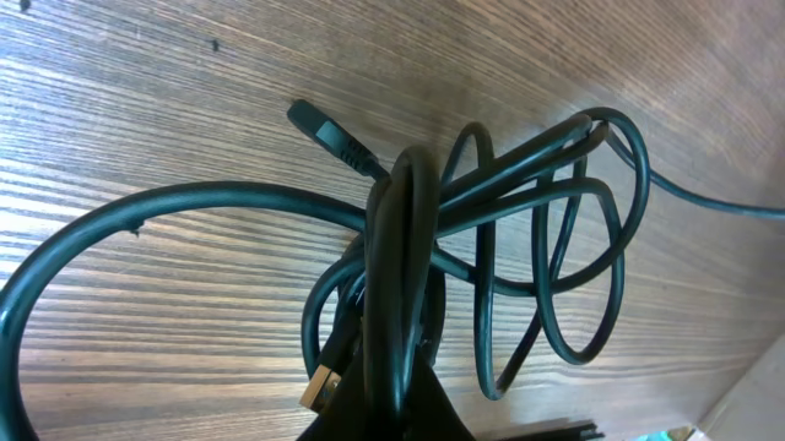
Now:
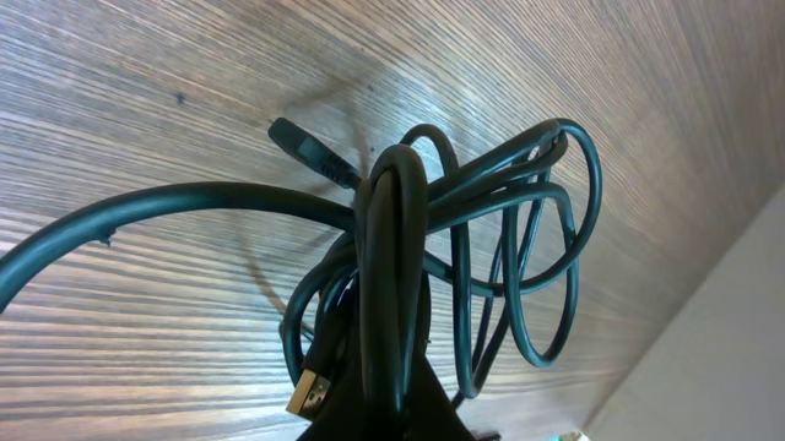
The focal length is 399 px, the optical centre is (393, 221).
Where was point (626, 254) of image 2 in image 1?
[749, 215]
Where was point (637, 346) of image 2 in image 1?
[766, 329]
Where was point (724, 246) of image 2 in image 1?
out of view
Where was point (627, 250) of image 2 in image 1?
[751, 210]
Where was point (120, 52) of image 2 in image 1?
out of view
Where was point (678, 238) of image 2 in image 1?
out of view
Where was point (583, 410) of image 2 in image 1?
[697, 402]
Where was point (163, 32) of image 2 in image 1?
out of view
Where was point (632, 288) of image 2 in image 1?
[758, 258]
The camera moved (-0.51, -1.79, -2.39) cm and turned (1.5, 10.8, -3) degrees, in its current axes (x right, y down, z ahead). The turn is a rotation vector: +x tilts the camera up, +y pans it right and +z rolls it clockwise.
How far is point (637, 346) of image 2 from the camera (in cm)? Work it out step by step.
Same point in image 1: (766, 329)
Lens distortion: small
Corrected for the turn = (766, 329) rotated by (-1.5, -10.8, 3) degrees = (642, 340)
Disparity in y = 340 - 346 = -6 px, too small to triangulate
Depth by eye ~ 72.6 cm
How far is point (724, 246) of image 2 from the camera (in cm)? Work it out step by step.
Same point in image 1: out of view, so can't triangulate
Depth by eye ~ 69.4 cm
